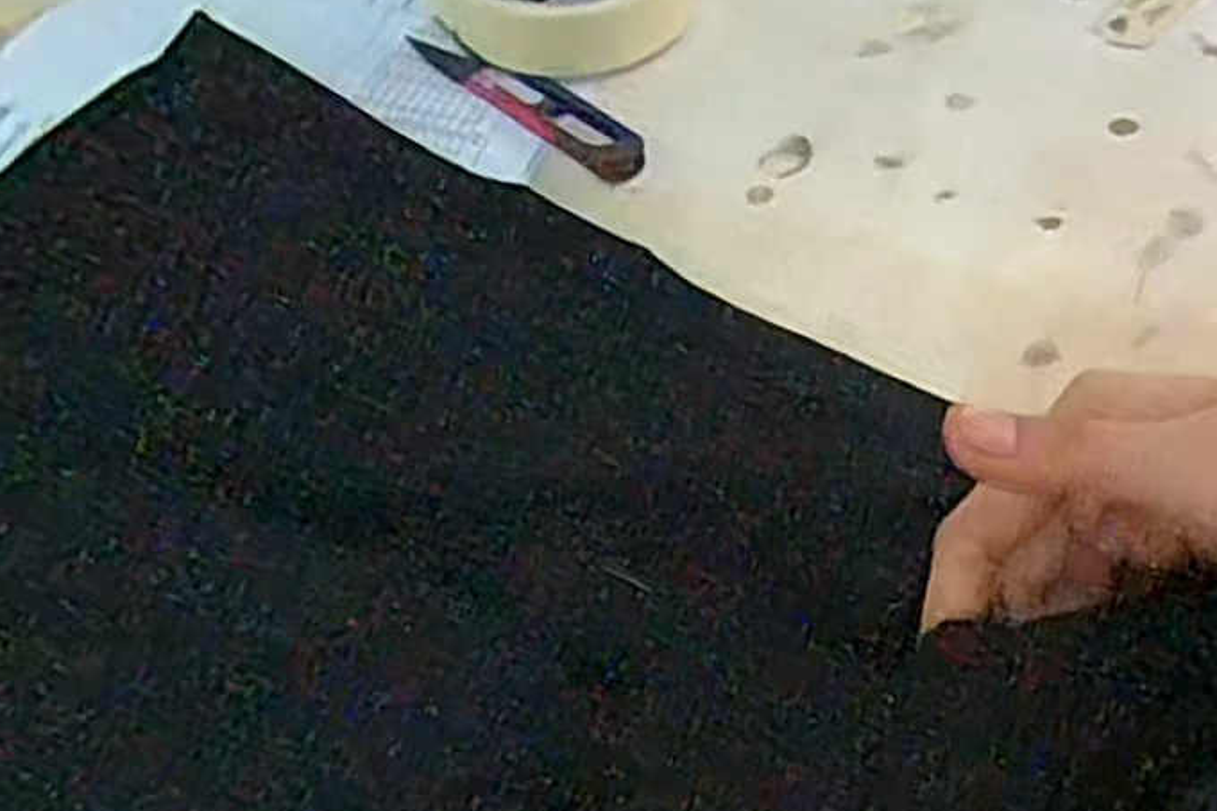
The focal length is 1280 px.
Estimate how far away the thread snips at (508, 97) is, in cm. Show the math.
Endpoints: (413, 35), (633, 179)
Actual size ≈ 9.3 cm
Size in pixels = sqrt((633 - 413)^2 + (179 - 35)^2) = 263 px
Distance = focal length * actual size / size in pixels = 1280 * 9.3 / 263 = 45.3 cm
